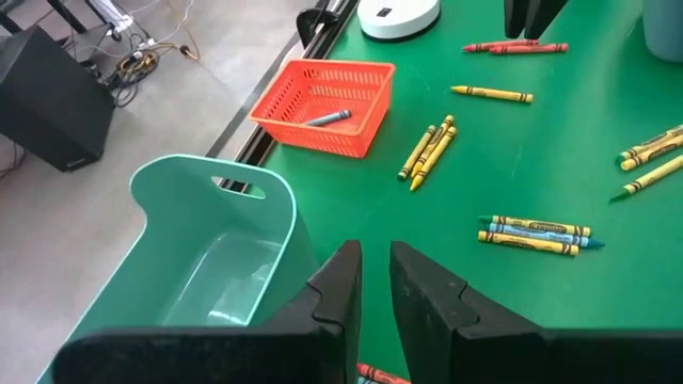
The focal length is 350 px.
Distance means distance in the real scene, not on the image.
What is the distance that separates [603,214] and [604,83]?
0.168 metres

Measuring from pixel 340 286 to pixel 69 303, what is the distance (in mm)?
1968

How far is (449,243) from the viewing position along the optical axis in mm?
324

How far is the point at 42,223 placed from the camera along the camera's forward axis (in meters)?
1.904

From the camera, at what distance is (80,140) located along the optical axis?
77.64 inches

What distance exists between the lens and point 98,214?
5.952ft

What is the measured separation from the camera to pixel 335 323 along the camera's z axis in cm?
5.8

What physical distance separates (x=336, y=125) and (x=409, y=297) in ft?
1.258

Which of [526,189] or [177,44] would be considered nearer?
[526,189]

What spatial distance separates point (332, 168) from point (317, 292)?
1.136 feet

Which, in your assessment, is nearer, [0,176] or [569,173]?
[569,173]

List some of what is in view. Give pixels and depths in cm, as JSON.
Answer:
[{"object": "blue-grey crayon", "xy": [324, 117], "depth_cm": 44.7}]

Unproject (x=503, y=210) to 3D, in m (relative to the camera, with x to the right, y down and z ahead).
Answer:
(0.151, 0.015, 0.327)

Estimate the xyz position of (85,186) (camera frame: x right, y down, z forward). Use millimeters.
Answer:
(-1501, -52, 1985)

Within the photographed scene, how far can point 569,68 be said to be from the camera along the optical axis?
39.8 centimetres

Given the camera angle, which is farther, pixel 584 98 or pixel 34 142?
pixel 34 142

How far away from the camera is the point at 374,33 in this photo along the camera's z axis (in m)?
0.517

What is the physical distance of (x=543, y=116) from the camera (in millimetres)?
372
